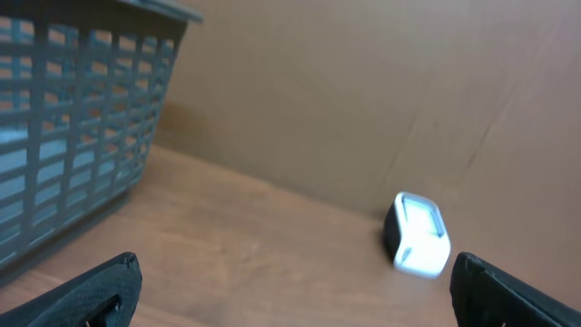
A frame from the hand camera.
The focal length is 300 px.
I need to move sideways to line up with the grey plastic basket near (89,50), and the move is 16.7 cm left.
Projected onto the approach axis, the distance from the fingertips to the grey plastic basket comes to 18.7 cm.
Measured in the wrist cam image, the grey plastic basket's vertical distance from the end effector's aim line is 5.1 cm up.
